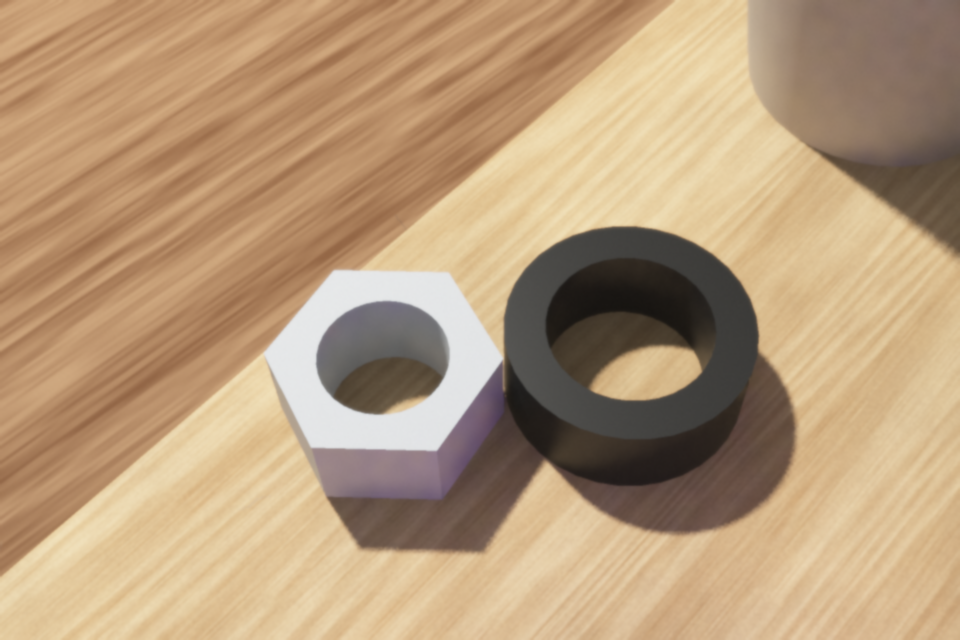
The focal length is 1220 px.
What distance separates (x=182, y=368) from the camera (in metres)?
0.250

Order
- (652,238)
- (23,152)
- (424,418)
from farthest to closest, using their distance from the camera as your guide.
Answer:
1. (23,152)
2. (652,238)
3. (424,418)

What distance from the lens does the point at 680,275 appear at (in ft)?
0.776

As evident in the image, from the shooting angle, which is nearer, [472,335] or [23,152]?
[472,335]

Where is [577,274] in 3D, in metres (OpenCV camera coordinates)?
(0.019, -0.009, 0.238)

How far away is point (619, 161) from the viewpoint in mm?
277

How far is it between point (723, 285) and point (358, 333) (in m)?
0.071

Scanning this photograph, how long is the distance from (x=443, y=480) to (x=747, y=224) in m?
0.091

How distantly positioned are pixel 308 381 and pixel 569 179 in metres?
0.084

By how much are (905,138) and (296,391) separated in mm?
142

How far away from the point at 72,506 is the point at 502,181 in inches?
4.49

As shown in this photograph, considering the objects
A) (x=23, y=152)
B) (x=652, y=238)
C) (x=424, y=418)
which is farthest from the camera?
(x=23, y=152)

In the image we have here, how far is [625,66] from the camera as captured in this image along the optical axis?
29.3cm

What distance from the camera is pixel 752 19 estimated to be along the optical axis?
0.271m

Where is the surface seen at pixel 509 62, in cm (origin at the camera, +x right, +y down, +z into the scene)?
(0.7, -6.2, 29.6)

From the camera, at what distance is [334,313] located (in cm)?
23.1

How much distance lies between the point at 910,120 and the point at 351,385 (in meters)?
0.130

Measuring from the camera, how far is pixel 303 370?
0.736ft

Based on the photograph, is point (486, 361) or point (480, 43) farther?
point (480, 43)

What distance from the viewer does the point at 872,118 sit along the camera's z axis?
10.21 inches

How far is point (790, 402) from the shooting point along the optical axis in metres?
0.241

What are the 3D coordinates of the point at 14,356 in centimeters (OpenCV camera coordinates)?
(-9.6, 0.8, 25.2)
